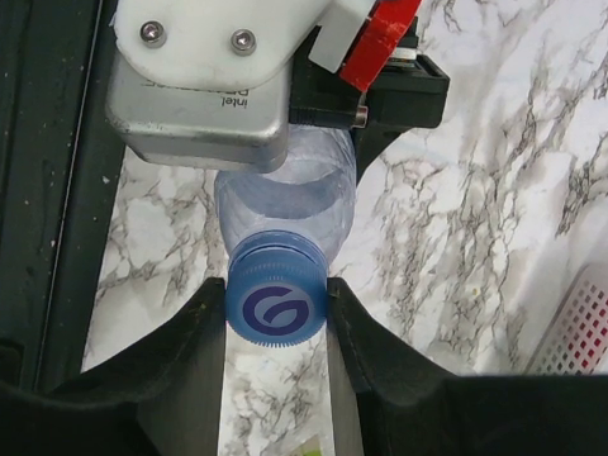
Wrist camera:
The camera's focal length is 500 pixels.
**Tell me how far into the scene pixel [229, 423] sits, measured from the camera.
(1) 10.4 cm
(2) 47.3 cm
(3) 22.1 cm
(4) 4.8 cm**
2

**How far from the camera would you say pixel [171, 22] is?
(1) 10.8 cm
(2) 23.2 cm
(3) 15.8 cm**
1

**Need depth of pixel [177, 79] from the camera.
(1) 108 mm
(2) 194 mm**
1

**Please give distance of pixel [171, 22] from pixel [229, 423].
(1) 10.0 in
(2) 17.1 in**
2

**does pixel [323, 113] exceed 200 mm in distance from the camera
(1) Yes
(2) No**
2

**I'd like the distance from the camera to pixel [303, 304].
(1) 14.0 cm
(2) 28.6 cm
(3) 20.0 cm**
1

